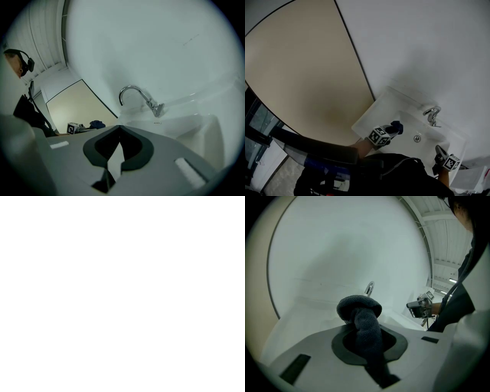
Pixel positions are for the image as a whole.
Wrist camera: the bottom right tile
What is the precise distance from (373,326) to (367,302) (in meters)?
0.04

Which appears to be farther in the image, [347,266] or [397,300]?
[397,300]

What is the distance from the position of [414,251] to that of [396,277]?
65.2 centimetres

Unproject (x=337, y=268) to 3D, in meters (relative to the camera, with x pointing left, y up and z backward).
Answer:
(0.193, 0.158, -0.331)

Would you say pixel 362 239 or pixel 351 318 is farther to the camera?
pixel 362 239

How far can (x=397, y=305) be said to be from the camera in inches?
34.80

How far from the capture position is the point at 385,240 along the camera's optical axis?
0.40 m

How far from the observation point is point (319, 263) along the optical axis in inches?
10.49

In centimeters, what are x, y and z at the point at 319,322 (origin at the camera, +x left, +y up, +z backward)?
(25.3, -15.3, -23.8)

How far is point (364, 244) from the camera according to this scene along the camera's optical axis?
34.9cm

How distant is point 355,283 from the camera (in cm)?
42.5

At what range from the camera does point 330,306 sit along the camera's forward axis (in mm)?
362

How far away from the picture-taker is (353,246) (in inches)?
12.69

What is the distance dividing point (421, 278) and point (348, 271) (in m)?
1.67

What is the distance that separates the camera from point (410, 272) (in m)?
0.77

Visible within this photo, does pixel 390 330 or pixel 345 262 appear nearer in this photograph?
pixel 390 330

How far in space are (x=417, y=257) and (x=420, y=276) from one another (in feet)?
1.70
